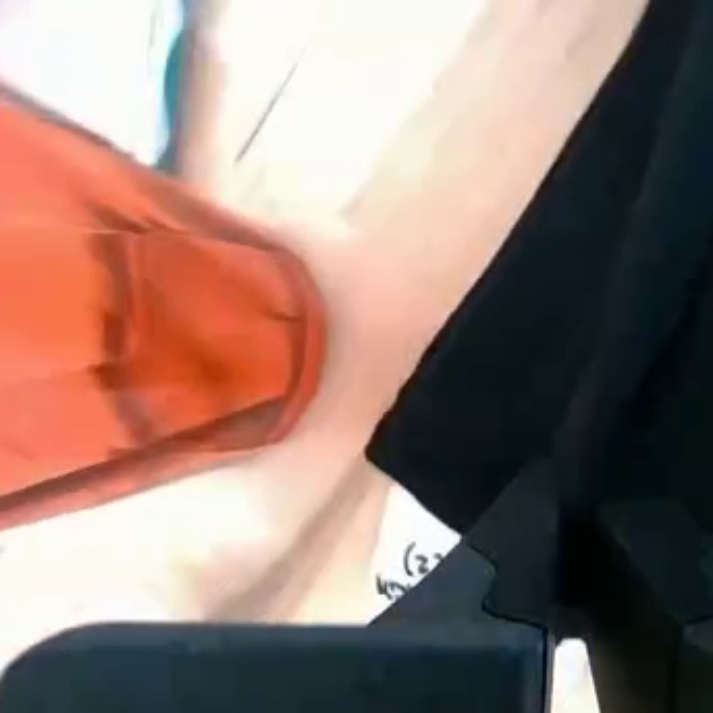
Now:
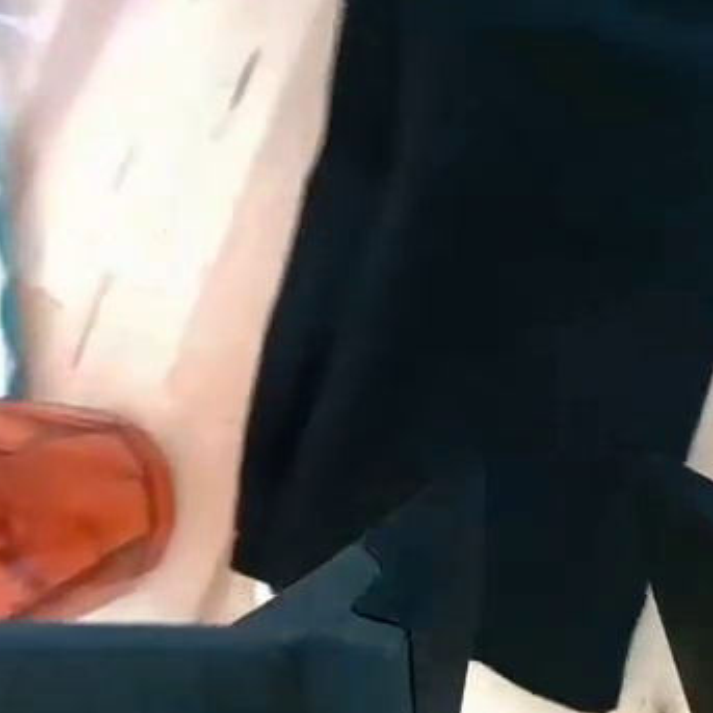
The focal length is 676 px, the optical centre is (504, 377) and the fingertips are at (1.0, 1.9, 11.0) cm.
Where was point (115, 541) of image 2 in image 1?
[244, 397]
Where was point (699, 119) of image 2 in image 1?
out of view
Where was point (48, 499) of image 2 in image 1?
[177, 316]
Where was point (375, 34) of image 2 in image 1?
out of view
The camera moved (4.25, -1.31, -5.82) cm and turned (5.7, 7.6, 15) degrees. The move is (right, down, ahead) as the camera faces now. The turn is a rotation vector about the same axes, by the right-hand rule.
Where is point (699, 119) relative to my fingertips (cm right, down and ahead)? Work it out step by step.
In image 1: out of view, so can't triangulate
Depth by eye ≈ 18.7 cm
Right of the camera = (x − centre x) × depth / focal length = (699 − 504) × 18.7 / 676 = 5.4 cm
Down from the camera = (y − centre y) × depth / focal length = (119 − 377) × 18.7 / 676 = -7.1 cm
From the fingertips = (right, down, depth) − fingertips = (5.4, -7.1, 18.7) − (1.0, 1.9, 11.0) = (4.4, -9.0, 7.7) cm
Would the fingertips close on that exact spot? no
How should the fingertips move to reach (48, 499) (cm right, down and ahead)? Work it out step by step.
In image 1: (177, 316)
Lens distortion: small, but the shift is too small to rely on once the turn is undone
Depth by eye ≈ 16.3 cm
Right of the camera = (x − centre x) × depth / focal length = (48 − 504) × 16.3 / 676 = -11.0 cm
Down from the camera = (y − centre y) × depth / focal length = (499 − 377) × 16.3 / 676 = 2.9 cm
From the fingertips = (right, down, depth) − fingertips = (-11.0, 2.9, 16.3) − (1.0, 1.9, 11.0) = (-12.0, 1.0, 5.3) cm
Would the fingertips close on that exact spot? no
